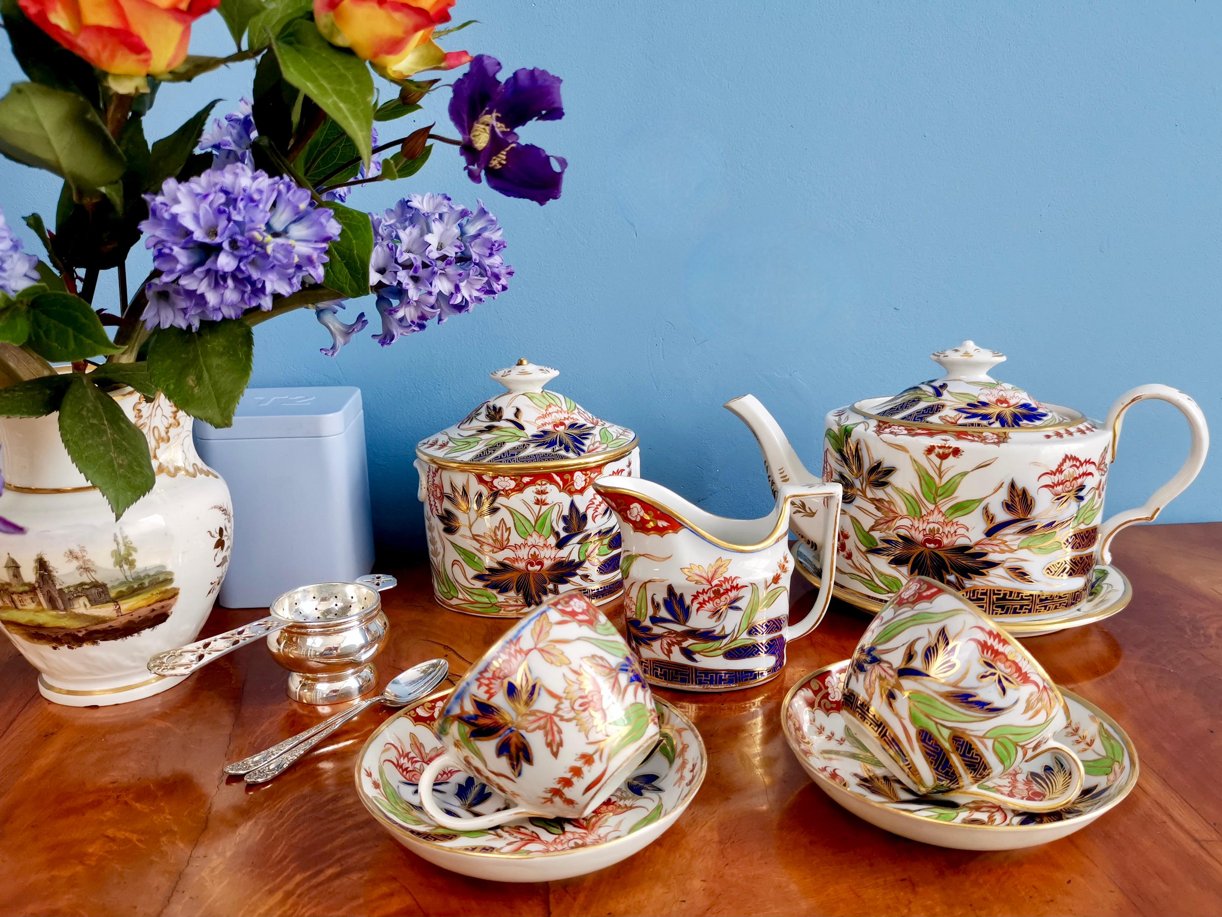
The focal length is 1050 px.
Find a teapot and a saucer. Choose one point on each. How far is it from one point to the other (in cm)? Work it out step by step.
Teapot: at (968, 488), depth ≈ 54.0 cm
Saucer: at (522, 835), depth ≈ 40.5 cm
Gap in the image plane ≈ 25.5 cm
Depth gap = 54.0 - 40.5 = 13.5 cm
Total distance = sqrt(gap in the image plane^2 + depth gap^2) = sqrt(25.5^2 + 13.5^2) = 28.9 cm
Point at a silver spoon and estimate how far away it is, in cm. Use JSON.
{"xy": [325, 728], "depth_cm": 48.2}
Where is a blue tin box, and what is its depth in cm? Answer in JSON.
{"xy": [293, 490], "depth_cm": 59.7}
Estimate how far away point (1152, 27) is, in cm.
67.5
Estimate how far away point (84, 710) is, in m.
0.510
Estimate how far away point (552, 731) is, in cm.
39.2
